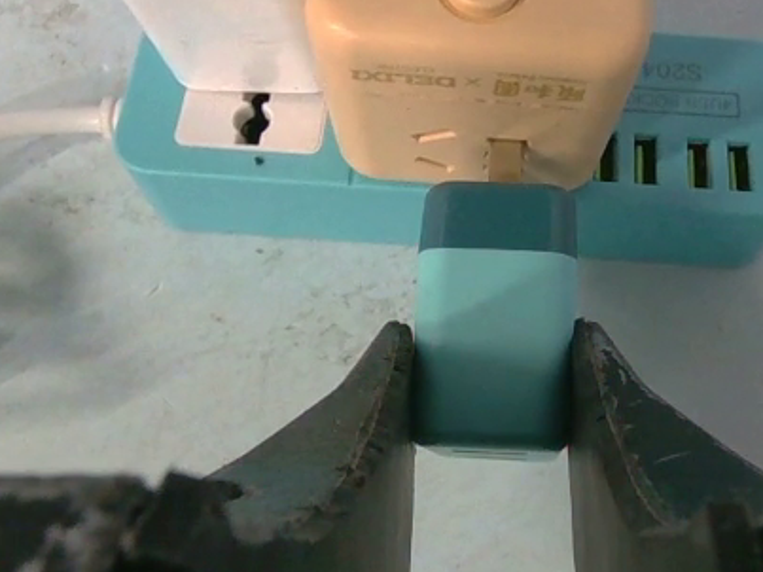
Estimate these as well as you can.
Prompt: If a robot sorting these two by position mixed up its rule and ordered them left-to-right instead of right-to-left, which comes first, the teal plug or the teal power strip?
Response: The teal plug

Prompt: Seen through the front of a slide of this image, which side holds the teal plug, right or left?
Response: Right

